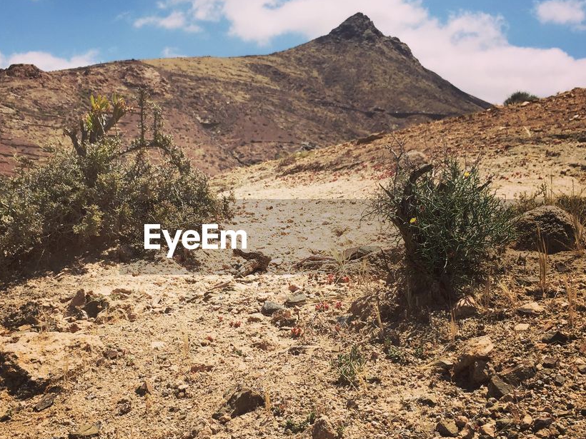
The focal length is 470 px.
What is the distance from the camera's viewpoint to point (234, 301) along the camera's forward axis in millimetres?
6042

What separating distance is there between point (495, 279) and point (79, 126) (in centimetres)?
949

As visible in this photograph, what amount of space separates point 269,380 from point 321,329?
98cm

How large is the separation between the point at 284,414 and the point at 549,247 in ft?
11.8

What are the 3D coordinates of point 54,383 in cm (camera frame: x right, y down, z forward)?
(-244, 168, 455)

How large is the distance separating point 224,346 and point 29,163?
253 inches

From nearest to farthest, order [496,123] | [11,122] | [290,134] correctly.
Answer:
[496,123] → [11,122] → [290,134]

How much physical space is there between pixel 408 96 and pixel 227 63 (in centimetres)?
2617

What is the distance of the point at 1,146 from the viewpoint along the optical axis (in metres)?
33.7

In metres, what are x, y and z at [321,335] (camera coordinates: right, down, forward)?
(0.29, 1.23, 4.95)

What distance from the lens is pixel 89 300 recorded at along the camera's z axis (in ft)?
19.7

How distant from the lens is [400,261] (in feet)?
18.8

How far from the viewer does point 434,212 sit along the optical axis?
5.11 metres

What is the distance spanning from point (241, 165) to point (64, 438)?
40234 millimetres

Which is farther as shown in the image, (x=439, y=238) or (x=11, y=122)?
(x=11, y=122)

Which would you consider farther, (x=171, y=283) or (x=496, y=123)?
(x=496, y=123)

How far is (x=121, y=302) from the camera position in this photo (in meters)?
6.02

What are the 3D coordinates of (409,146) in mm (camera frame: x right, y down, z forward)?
(4256, -2673, 17806)

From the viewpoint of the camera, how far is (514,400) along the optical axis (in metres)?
3.49

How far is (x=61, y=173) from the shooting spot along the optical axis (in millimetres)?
8386

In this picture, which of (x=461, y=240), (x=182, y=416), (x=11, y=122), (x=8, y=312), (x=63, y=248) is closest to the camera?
(x=182, y=416)

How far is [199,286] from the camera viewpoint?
260 inches

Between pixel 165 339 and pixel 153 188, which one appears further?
pixel 153 188
